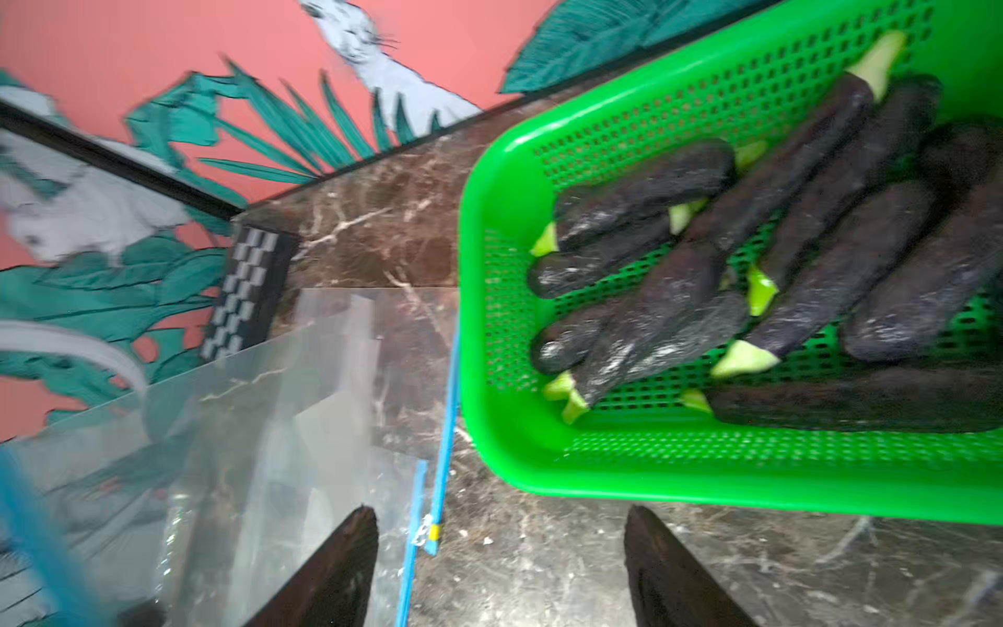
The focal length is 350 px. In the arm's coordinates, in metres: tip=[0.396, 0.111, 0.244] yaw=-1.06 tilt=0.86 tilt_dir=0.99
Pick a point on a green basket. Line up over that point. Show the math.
Green basket: at (736, 88)
Going straight down, the gripper lands at: (606, 471)
Error right in the picture ≈ 0.101 m
Error up in the picture ≈ 0.234 m
Picture right, in the arm's axes = (cos(yaw), sin(yaw)) = (cos(-1.06), sin(-1.06)) = (0.489, -0.872)
Picture up, in the arm's axes = (-sin(yaw), cos(yaw)) = (0.872, 0.489)
Move = error right × picture right + error up × picture up = 0.101 × (0.489, -0.872) + 0.234 × (0.872, 0.489) = (0.253, 0.026) m
Target = tip + move = (0.396, 0.111) + (0.253, 0.026) = (0.649, 0.137) m
Length of the move = √(0.253² + 0.026²) = 0.254 m
Lined up before moving (within 0.02 m)? 0.254 ≥ 0.02, so no
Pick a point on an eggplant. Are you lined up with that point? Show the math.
Eggplant: at (889, 136)
Going straight down, the gripper lands at: (606, 471)
Error right in the picture ≈ 0.178 m
Error up in the picture ≈ 0.191 m
Picture right, in the arm's axes = (cos(yaw), sin(yaw)) = (cos(-1.06), sin(-1.06)) = (0.489, -0.872)
Picture up, in the arm's axes = (-sin(yaw), cos(yaw)) = (0.872, 0.489)
Move = error right × picture right + error up × picture up = 0.178 × (0.489, -0.872) + 0.191 × (0.872, 0.489) = (0.254, -0.062) m
Target = tip + move = (0.396, 0.111) + (0.254, -0.062) = (0.650, 0.049) m
Length of the move = √(0.254² + (-0.062)²) = 0.261 m
Lined up (within 0.02 m)? 0.261 ≥ 0.02, so no
